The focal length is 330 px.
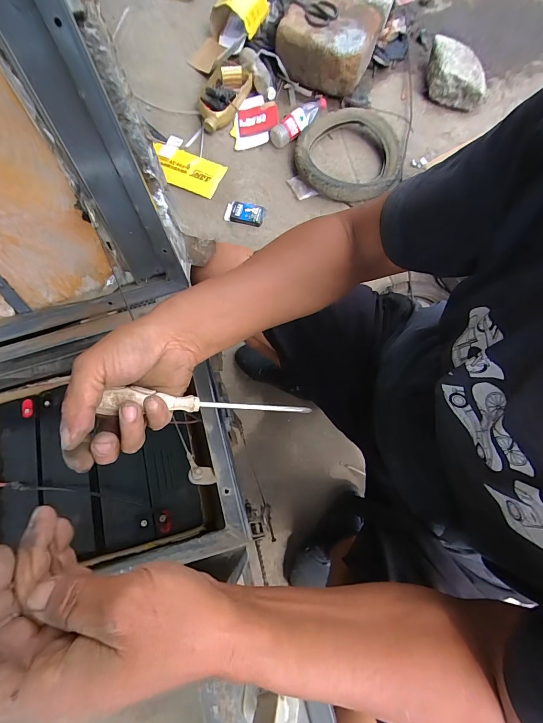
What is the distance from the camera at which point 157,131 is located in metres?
1.183

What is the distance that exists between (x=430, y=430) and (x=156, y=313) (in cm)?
35.1

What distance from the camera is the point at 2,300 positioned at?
0.419 meters

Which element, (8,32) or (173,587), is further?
(8,32)

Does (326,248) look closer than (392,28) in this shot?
Yes

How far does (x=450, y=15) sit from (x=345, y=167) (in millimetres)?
611

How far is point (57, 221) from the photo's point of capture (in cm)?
37.5

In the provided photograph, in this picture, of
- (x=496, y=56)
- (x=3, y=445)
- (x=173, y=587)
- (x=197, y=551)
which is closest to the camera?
(x=173, y=587)

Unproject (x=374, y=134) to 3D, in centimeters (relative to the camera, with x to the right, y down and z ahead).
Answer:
(33.5, -74.3, 107.4)

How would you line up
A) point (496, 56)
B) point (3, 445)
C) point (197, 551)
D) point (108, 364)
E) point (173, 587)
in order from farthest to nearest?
point (496, 56) → point (3, 445) → point (197, 551) → point (108, 364) → point (173, 587)

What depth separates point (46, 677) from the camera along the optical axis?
0.153m

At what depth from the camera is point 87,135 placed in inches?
12.40

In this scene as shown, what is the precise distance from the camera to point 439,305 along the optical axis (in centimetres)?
50.5

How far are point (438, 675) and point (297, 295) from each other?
1.109ft

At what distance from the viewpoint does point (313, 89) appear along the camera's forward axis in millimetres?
1115

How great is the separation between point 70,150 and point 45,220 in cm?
8.7

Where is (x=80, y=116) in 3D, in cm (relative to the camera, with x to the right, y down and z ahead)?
(-17.7, -22.7, 30.3)

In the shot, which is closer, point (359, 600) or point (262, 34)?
point (359, 600)

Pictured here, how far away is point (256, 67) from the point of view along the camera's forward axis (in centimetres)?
111.6

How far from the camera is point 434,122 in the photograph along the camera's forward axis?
41.46 inches

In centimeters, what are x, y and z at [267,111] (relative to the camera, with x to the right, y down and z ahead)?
(-1.4, -88.2, 116.1)

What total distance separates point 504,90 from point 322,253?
3.977 ft

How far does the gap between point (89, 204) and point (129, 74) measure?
1.251 meters
